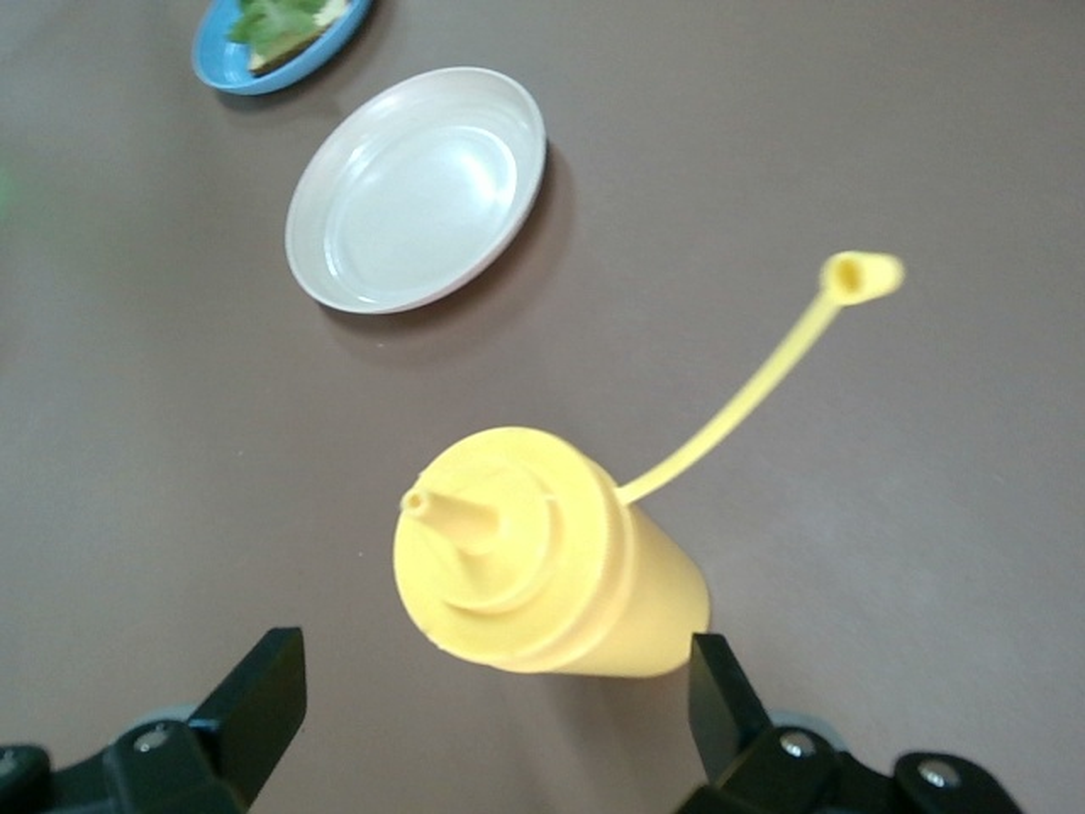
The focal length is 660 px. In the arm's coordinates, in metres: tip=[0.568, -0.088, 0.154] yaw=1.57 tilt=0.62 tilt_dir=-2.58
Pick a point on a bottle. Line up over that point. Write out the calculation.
Bottle: at (543, 553)
Where the gripper would land: (503, 648)
Gap right in the picture ~ 0.017 m
Gap up in the picture ~ 0.020 m
Picture right, in the arm's axes = (cos(yaw), sin(yaw)) = (cos(1.57), sin(1.57)) = (0.001, 1.000)
Picture up, in the arm's axes = (-sin(yaw), cos(yaw)) = (-1.000, 0.001)
Move = gap right * picture right + gap up * picture up = 0.017 * (0.001, 1.000) + 0.020 * (-1.000, 0.001) = (-0.020, 0.017) m
Goal = tip + move = (0.568, -0.088) + (-0.020, 0.017) = (0.548, -0.071) m
Length of the move = sqrt((-0.020)**2 + 0.017**2) = 0.026 m
Lined up before moving (within 0.02 m)? 0.026 >= 0.02, so no
